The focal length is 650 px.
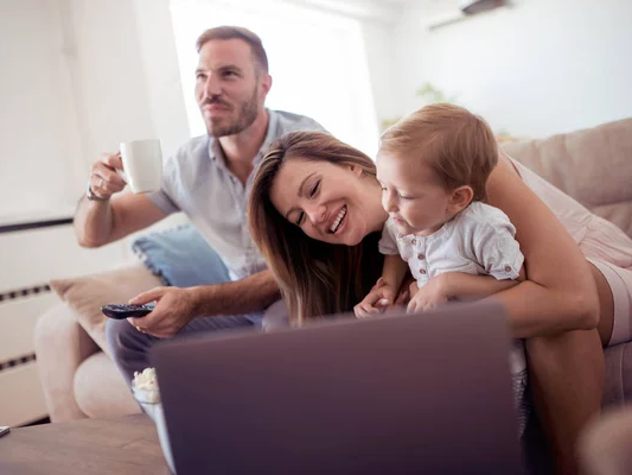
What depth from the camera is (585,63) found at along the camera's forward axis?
16.5 feet

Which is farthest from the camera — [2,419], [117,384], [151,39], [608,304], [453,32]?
[453,32]

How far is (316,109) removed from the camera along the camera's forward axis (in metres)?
4.94

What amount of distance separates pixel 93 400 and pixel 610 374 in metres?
1.48

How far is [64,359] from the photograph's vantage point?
2.08m

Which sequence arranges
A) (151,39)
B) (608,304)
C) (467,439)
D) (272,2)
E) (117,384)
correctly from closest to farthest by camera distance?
(467,439)
(608,304)
(117,384)
(151,39)
(272,2)

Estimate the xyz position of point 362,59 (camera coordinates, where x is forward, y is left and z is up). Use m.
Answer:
(5.44, -0.39, 1.48)

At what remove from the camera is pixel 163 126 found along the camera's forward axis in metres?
3.22

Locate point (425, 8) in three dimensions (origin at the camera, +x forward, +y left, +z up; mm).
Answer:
(5630, -943, 1973)

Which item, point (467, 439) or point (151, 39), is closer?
point (467, 439)

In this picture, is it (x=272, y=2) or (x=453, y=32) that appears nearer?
(x=272, y=2)

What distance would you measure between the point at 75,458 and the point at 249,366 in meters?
0.64

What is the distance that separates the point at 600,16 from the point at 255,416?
5.20 meters

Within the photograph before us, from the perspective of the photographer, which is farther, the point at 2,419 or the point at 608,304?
the point at 2,419

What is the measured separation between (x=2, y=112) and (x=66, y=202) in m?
0.54

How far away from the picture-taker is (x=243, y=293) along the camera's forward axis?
1.82 metres

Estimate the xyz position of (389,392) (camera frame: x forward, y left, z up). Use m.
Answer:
(0.54, -0.06, -0.13)

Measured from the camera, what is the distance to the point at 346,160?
1.41 m

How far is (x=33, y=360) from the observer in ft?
9.26

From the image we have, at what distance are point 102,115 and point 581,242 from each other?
263cm

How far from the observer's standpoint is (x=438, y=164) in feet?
3.44

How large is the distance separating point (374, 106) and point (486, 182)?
4.43m

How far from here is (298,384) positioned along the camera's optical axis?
1.81 ft
